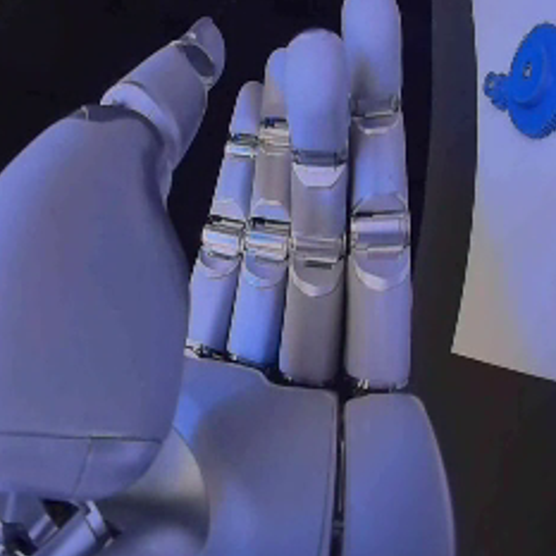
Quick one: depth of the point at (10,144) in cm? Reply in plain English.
Roughly 48.0 cm from the viewpoint.
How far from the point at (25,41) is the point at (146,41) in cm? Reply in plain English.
Roughly 31.4 cm in a straight line.
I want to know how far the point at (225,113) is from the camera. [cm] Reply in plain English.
Depth: 53.1 cm.
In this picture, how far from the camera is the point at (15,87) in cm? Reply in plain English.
The point at (15,87) sits about 47.6 cm away.
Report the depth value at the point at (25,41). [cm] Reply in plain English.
Roughly 47.4 cm.
